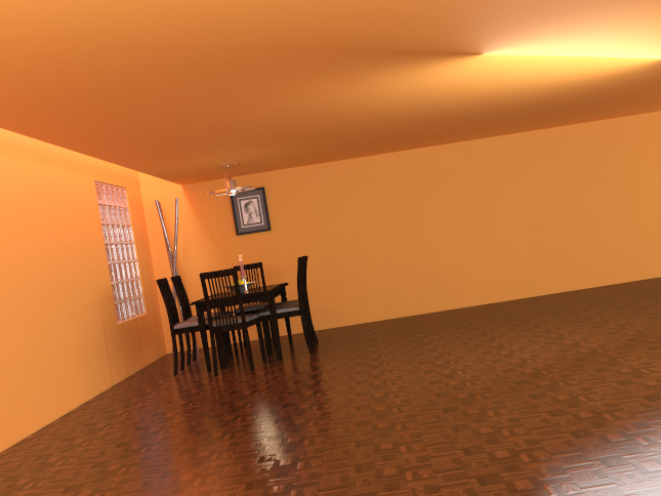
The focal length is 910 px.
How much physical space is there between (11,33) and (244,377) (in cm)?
397

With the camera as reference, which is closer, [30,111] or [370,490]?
[370,490]

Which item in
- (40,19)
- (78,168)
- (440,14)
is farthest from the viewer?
(78,168)

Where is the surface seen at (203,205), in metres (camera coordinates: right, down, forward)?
(-1.32, -0.44, 9.52)

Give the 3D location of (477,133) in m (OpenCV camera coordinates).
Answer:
(1.43, -1.11, 8.83)

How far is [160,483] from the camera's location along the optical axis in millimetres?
3751

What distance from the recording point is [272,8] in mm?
3230

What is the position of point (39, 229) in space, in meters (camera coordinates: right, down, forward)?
(-1.99, -0.13, 6.33)

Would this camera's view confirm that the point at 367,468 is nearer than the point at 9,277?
Yes

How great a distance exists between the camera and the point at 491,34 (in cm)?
422

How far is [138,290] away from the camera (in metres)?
8.85

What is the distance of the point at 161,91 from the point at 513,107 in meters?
3.55

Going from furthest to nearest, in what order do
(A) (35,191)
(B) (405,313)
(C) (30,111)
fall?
(B) (405,313)
(A) (35,191)
(C) (30,111)

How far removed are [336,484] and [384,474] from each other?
0.18 m

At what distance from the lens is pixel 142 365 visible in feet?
27.9

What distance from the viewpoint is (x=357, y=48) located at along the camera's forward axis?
4.10 metres

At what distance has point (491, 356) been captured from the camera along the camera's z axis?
227 inches

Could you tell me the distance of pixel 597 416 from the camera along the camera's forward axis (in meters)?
3.66

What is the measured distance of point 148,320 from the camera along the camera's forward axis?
353 inches

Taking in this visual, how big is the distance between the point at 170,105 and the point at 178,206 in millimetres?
4781

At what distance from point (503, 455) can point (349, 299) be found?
20.4 ft

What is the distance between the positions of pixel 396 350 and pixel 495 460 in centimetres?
355

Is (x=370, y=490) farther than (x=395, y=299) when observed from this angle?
No
